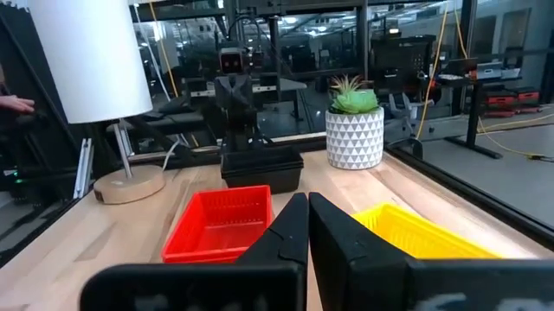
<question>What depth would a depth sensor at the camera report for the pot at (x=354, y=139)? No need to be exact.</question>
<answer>approximately 0.61 metres</answer>
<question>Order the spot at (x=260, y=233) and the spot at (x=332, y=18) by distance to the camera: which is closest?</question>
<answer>the spot at (x=260, y=233)</answer>
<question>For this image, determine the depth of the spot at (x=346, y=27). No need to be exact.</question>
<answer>approximately 3.64 metres</answer>
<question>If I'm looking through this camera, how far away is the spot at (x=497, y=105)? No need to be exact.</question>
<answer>approximately 3.95 metres</answer>
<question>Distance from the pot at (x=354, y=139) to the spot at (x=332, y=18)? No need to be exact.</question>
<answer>approximately 3.49 metres</answer>
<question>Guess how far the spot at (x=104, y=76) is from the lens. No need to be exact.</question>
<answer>approximately 0.50 metres</answer>
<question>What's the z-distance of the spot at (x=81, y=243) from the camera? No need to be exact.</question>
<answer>approximately 0.44 metres</answer>
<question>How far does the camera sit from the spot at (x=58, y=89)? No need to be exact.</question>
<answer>approximately 0.50 metres</answer>
